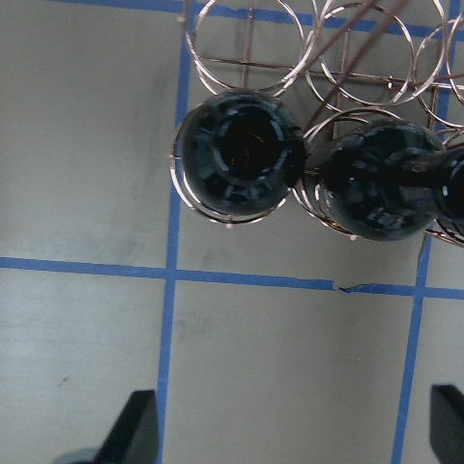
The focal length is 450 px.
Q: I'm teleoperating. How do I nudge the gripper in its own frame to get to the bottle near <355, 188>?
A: 1.6 in right, 2.9 in up, 3.7 in forward
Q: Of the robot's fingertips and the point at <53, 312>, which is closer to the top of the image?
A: the point at <53, 312>
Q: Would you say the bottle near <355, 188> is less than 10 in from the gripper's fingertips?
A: yes
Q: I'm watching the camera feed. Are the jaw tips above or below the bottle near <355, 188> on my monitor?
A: below
